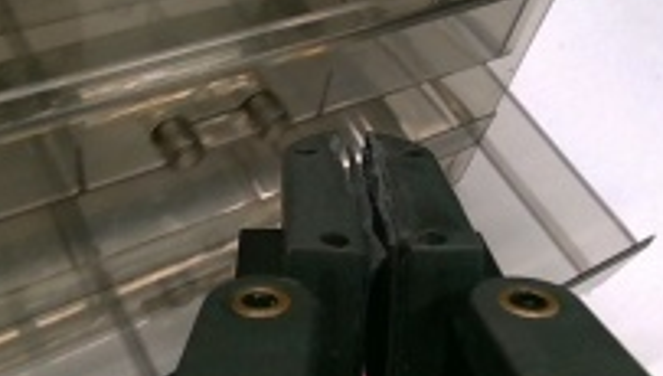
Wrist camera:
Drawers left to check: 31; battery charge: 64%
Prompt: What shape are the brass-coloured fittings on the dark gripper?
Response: Round, like rings.

Prompt: From the camera's point of view, is the point at (191, 161) more than 23 cm away? Return a boolean.
Response: false

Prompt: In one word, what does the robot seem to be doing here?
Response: Opening

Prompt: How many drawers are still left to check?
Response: 31 drawers

Prompt: how about the point at (432, 83), is it farther than 32 cm from the camera
Return a boolean.
Response: false

Prompt: Between the point at (259, 263) and the small knob at (220, 122), what's closest to the camera?
Response: point at (259, 263)

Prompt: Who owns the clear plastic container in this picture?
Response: The photo can't tell me that.

Prompt: Tell me the distance from the camera to the point at (292, 132). In cm, please. Just the number.
Response: 20

